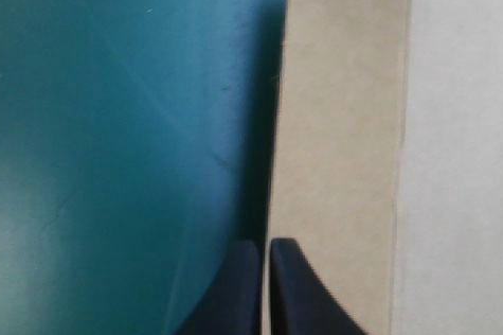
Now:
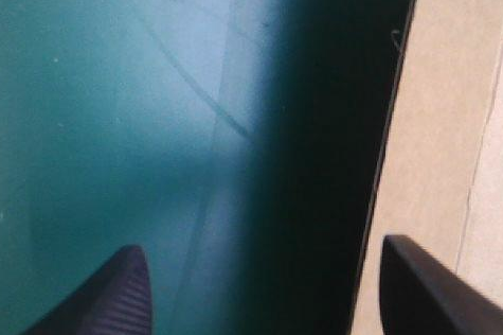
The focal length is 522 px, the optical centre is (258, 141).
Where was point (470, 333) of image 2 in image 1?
on the gripper
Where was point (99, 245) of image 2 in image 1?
[120, 231]
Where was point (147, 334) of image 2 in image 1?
on the gripper
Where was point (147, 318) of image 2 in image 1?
on the gripper
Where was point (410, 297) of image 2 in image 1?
on the gripper
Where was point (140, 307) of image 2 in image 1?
on the gripper
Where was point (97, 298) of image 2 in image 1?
on the gripper
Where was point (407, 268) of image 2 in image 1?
on the gripper
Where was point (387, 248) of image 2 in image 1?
on the gripper
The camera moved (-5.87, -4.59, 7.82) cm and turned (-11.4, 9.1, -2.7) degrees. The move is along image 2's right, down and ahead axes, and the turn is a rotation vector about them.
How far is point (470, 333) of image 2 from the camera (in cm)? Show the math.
In image 1: it moves with the camera, so can't triangulate
Depth by eye ≈ 7.8 cm
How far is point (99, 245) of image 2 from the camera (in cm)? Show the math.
In image 1: (120, 231)
Lens distortion: small
Without the rotation = (120, 231) rotated by (11.4, -9.1, 2.7) degrees = (27, 119)
Shift in y = 119 − 245 = -126 px
Pixels from centre = 119 − 141 = -22 px
Depth = (focal length × move down − pixels from centre × move ahead) ÷ shift = (522 × (-4.59) − (-22) × 7.82) ÷ (-126) = (-2395.98 − (-172.04)) ÷ (-126) = -2223.94 ÷ (-126) = 17.7 cm
